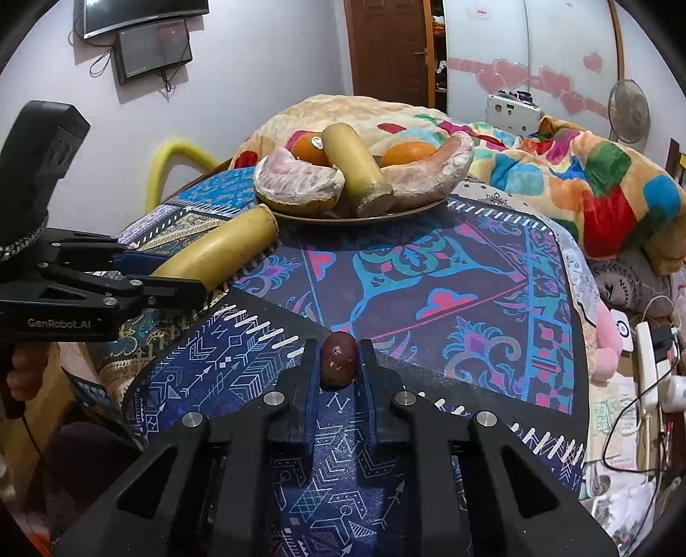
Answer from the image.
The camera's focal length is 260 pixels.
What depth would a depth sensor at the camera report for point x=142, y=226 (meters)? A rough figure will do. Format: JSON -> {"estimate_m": 0.29}
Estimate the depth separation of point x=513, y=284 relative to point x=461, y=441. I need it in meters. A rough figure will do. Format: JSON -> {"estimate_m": 0.09}
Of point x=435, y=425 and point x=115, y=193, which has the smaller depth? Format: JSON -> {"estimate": "point x=435, y=425"}
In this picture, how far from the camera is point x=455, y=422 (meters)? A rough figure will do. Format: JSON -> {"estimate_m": 0.07}
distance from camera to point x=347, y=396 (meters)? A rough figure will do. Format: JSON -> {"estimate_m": 0.11}
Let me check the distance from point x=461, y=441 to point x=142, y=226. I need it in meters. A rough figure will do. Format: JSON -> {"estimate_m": 0.40}
